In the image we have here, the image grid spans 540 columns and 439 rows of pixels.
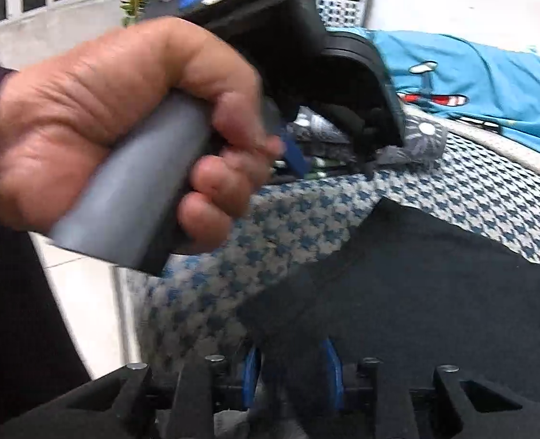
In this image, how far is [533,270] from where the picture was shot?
207mm

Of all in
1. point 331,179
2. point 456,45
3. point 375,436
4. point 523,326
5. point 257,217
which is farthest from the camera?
point 456,45

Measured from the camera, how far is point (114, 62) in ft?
0.297

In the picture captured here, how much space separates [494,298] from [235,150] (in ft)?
0.609

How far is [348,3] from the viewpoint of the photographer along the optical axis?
0.816 meters

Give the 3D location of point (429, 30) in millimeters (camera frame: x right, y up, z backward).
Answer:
(367, 462, -712)

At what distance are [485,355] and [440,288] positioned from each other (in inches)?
2.26

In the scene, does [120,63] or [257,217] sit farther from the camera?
[257,217]

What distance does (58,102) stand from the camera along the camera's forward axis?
3.38 inches

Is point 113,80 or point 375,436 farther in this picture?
point 113,80

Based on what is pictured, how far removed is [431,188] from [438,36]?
47.7 centimetres

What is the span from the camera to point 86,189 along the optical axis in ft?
0.310

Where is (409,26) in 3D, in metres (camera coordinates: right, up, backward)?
(0.338, 0.496, -0.761)

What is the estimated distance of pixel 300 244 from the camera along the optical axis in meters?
0.264

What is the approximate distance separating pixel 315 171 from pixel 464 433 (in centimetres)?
32.7

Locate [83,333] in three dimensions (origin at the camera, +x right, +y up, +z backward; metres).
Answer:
(-0.623, -0.359, -1.031)

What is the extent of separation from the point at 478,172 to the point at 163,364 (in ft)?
1.346

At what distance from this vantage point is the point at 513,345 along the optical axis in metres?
0.164

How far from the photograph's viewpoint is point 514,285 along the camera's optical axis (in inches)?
7.86

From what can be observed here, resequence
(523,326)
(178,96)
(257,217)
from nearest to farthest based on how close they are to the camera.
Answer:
(178,96) → (523,326) → (257,217)

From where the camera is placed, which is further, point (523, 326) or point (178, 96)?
point (523, 326)

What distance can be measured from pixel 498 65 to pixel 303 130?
425 mm

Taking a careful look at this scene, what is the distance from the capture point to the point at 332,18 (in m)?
0.825
